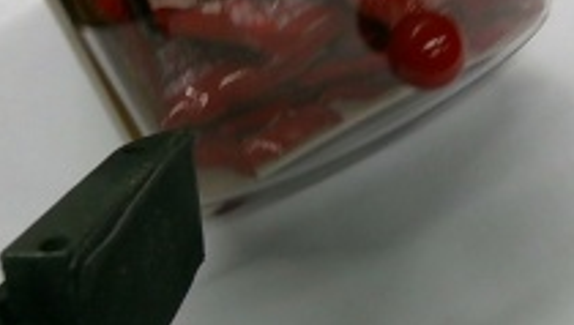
### closest to cam between the spot at 110,28 and the spot at 457,143?
In this photo, of the spot at 110,28 and the spot at 457,143, the one closer to the camera is the spot at 110,28.

### Is the spot at 384,28 more in the foreground than the spot at 353,304? Return a boolean.
True

### Compute the depth of the spot at 323,118 in camera coordinates. Use cm.
In camera coordinates, the spot at 323,118 has a depth of 15.1 centimetres.

### In this image, is the spot at 381,105 over 8 centimetres away from the camera? Return a boolean.
True

